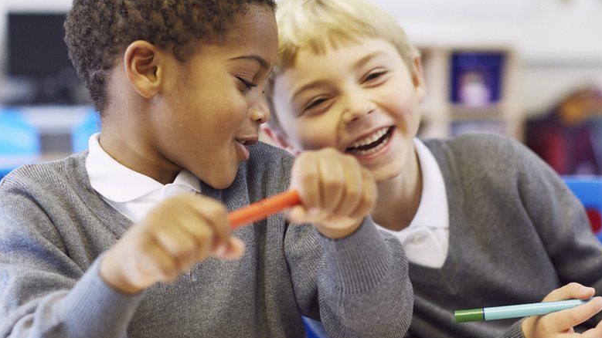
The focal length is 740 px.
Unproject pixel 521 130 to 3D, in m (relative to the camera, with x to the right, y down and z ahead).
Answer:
(1.40, -0.25, 4.74)

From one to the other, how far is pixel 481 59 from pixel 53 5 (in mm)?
2553

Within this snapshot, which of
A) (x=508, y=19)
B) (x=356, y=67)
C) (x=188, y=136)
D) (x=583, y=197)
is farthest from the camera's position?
(x=508, y=19)

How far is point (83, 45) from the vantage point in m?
0.85

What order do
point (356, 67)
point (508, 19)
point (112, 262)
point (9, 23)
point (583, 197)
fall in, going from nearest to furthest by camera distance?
point (112, 262)
point (356, 67)
point (583, 197)
point (9, 23)
point (508, 19)

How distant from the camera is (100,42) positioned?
825 mm

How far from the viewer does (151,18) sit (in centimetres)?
79

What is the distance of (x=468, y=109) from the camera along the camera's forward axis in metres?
4.49

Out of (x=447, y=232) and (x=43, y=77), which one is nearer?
(x=447, y=232)

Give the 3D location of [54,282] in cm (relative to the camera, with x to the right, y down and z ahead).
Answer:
(-23, 11, 68)

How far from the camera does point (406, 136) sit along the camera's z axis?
1.10 metres

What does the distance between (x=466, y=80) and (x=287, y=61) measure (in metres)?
3.58

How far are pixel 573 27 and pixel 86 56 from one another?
15.1 feet

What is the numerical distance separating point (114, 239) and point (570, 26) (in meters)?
4.66

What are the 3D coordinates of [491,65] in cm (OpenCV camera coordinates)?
(117, -64, 456)

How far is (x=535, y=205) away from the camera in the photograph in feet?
3.58

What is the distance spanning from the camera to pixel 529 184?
110cm

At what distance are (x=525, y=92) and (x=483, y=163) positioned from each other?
4.00 metres

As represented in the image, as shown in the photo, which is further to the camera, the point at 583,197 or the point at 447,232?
the point at 583,197

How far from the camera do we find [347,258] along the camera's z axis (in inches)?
28.8

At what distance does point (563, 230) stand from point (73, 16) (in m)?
0.73

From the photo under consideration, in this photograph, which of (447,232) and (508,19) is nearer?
(447,232)

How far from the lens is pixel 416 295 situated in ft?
3.54
